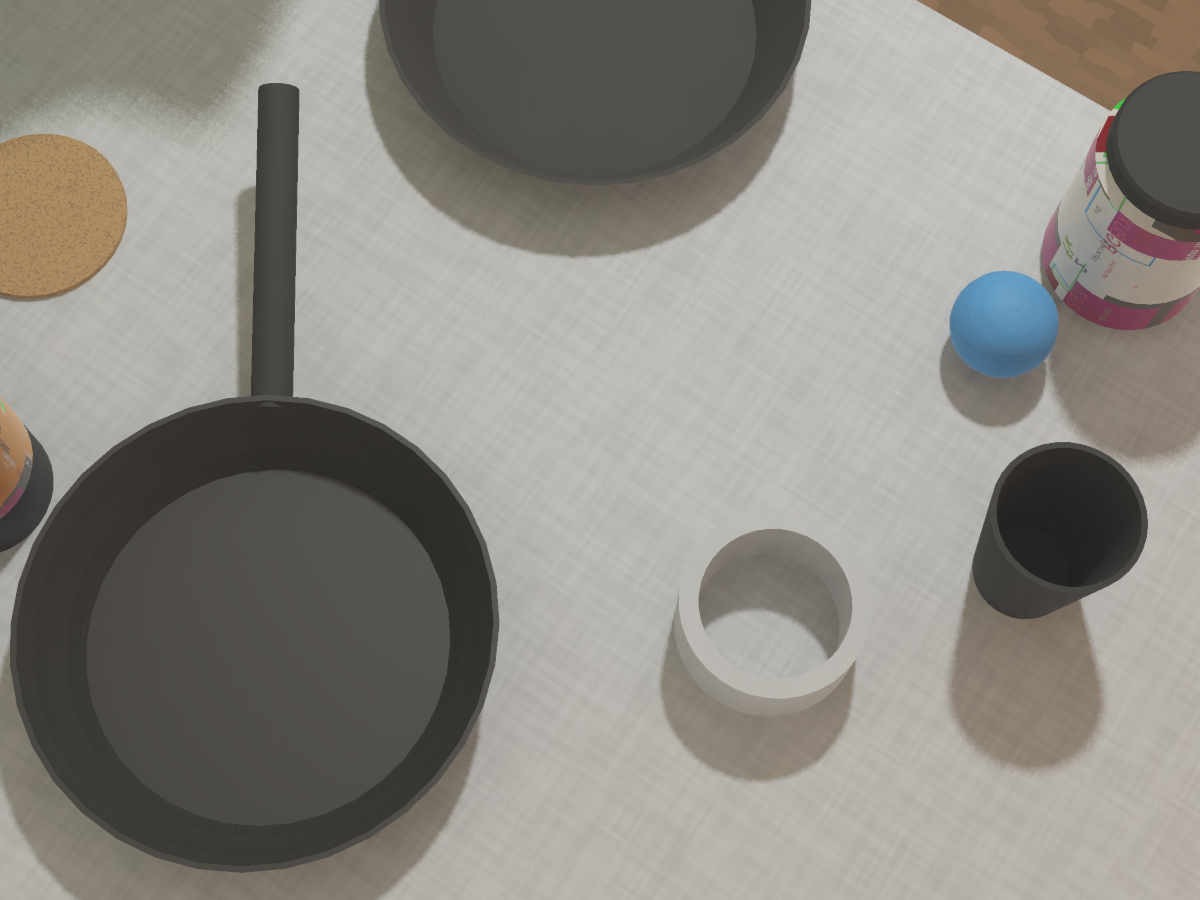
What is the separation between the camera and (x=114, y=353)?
1009mm

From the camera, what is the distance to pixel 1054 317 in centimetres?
97.2

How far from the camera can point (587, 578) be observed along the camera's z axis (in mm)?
971

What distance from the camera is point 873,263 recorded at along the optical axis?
1030 mm

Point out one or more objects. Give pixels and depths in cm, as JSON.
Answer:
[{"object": "ball", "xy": [1003, 324], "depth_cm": 96.1}, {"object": "pan", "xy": [255, 607], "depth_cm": 96.0}]

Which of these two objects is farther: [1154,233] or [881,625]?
[881,625]

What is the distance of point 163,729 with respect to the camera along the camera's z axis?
940mm

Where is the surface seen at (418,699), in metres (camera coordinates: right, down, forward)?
(-0.092, 0.127, 0.946)

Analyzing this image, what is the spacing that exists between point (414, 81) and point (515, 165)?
77mm

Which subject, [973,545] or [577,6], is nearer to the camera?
[973,545]

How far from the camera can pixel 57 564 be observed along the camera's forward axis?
3.078 ft

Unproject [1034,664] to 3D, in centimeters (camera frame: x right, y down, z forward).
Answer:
(22.4, 11.0, 95.9)

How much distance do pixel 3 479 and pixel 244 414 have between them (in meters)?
0.123

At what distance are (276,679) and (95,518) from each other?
124 mm

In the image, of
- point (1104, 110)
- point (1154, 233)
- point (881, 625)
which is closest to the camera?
point (1154, 233)

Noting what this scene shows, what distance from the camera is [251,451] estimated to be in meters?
0.975

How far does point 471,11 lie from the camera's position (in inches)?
42.28

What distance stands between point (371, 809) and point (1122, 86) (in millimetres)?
1521
